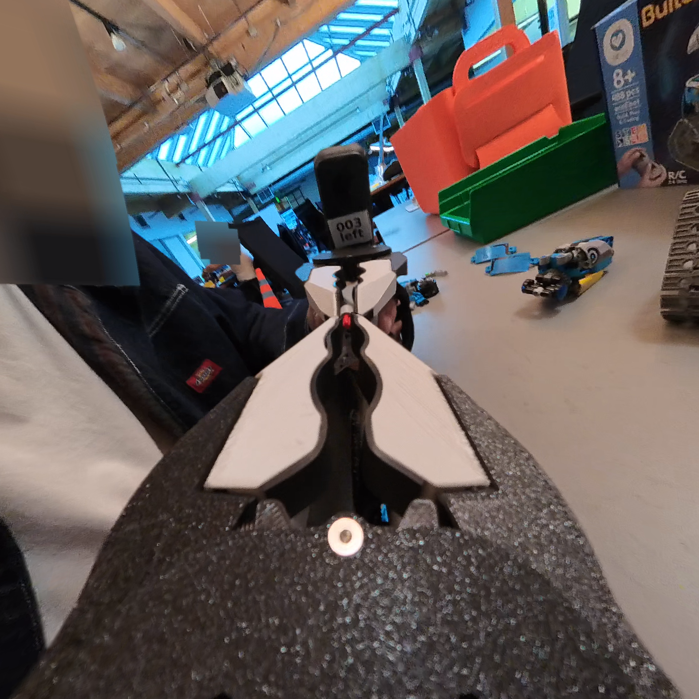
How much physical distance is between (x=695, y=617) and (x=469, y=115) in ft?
2.626

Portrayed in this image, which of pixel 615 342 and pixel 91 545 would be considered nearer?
pixel 91 545

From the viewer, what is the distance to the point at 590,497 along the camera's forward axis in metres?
0.161

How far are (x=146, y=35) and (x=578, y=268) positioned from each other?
17.917 feet

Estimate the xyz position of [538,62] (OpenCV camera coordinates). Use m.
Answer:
(0.391, -0.593, 0.607)

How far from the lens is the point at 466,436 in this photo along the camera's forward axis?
7.5cm

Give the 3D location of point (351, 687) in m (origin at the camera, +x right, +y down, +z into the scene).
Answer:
(0.000, 0.043, 0.037)

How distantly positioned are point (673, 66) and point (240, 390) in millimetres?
583

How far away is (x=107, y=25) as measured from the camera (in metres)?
3.010

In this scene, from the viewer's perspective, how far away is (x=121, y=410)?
0.262m

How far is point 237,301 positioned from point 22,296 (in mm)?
223

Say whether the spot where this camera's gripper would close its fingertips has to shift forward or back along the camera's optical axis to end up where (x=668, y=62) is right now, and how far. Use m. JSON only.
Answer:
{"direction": "forward", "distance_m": 0.187}

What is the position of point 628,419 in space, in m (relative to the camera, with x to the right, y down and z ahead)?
(0.177, 0.044, 0.186)

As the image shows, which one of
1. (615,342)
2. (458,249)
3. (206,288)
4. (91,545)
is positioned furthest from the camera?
(458,249)

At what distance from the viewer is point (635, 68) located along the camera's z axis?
0.373 metres

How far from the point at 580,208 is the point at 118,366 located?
0.683m

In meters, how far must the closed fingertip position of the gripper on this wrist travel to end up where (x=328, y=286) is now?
0.045

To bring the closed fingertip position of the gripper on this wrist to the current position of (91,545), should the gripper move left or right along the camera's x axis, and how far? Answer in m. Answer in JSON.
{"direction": "left", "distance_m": 0.184}

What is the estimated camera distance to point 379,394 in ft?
0.288

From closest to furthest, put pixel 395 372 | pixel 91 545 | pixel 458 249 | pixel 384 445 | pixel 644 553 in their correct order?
pixel 384 445, pixel 395 372, pixel 644 553, pixel 91 545, pixel 458 249

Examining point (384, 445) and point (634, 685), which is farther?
point (384, 445)

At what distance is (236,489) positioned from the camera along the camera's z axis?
0.207 ft

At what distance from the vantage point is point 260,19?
380.8 centimetres

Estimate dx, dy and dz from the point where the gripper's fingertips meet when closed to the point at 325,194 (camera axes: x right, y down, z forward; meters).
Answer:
(-0.020, -0.121, 0.105)

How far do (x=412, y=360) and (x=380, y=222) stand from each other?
5.226ft

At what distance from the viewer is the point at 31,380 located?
0.721ft

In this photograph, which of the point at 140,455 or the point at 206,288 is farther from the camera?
the point at 206,288
